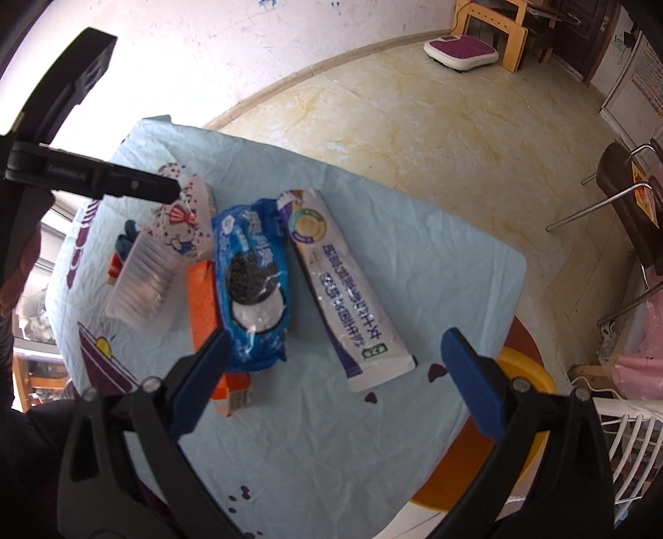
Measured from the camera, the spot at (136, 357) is seventeen centimetres away.
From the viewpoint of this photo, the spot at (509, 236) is eighty-nine centimetres away.
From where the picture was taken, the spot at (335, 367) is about sixteen centimetres away.
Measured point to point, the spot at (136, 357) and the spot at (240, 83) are one hundred forty-six centimetres apart.
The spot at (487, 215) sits ninety-two centimetres from the camera.
